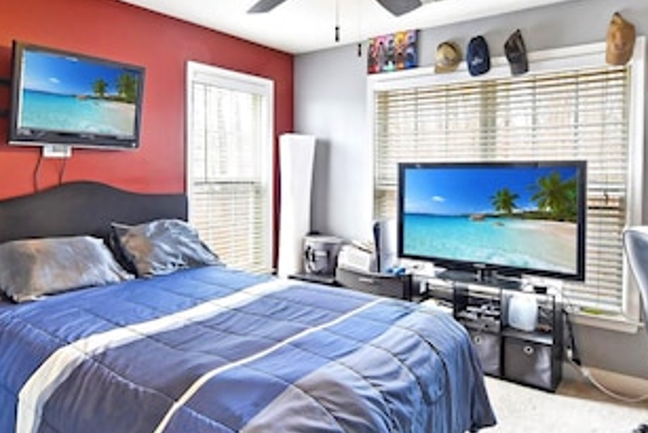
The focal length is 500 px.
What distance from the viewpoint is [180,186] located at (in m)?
3.68

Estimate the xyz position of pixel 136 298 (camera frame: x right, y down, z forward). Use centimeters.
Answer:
(-92, 39, 236)

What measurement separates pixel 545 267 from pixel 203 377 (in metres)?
2.47

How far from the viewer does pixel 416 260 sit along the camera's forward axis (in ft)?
12.7

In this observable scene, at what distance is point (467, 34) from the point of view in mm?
3737

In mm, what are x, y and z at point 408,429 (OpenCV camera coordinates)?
(237, 634, 1621)

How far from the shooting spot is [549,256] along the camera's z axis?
3287mm

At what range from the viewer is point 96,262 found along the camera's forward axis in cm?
262

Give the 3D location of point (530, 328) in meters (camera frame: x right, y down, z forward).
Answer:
(1.27, 0.68, 3.44)

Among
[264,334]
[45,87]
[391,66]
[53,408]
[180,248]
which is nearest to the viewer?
[53,408]

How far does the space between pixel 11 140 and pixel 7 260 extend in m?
0.67

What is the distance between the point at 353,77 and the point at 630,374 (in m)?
2.85

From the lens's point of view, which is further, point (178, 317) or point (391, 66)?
point (391, 66)

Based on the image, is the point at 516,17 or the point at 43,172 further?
the point at 516,17

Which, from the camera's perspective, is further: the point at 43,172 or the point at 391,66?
the point at 391,66

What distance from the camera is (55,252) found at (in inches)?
98.7

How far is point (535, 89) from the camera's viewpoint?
3560mm

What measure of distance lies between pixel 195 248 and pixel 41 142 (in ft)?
3.69

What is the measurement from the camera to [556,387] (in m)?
3.38

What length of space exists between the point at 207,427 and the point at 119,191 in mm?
2277

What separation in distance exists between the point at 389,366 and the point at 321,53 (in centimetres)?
341

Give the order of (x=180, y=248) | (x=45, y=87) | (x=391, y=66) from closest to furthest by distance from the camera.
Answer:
(x=45, y=87)
(x=180, y=248)
(x=391, y=66)

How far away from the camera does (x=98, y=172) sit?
3.08 m
